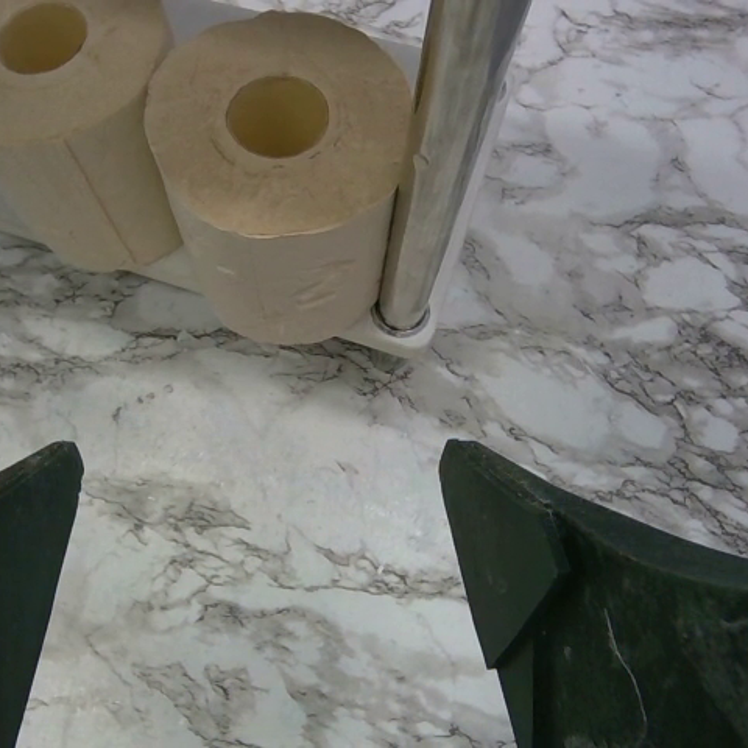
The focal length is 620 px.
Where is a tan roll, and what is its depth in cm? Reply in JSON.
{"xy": [279, 109], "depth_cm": 25.9}
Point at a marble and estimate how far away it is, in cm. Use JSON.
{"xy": [262, 592], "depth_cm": 34.8}
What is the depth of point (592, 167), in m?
0.424
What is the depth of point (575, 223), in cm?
41.1
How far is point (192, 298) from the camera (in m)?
0.411
